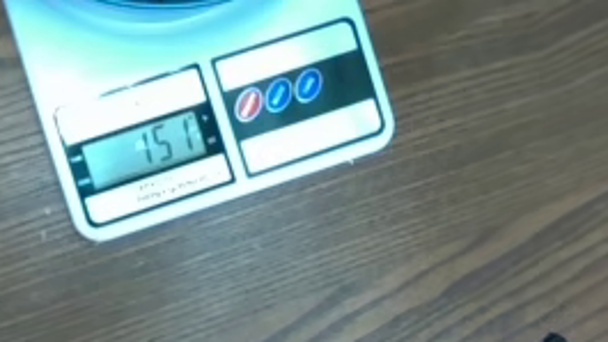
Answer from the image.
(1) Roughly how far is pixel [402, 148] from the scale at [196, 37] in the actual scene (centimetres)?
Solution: roughly 11.4 cm
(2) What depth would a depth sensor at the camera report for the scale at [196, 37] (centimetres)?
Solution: 33.0 cm.
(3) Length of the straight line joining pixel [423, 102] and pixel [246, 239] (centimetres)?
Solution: Somewhere around 10.9 cm.
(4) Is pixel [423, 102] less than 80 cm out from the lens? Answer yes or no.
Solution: Yes
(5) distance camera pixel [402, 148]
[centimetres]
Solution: Close to 37.2 cm.
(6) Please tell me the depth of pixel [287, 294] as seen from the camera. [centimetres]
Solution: 35.5 cm, roughly.
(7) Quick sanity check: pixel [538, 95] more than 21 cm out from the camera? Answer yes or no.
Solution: Yes
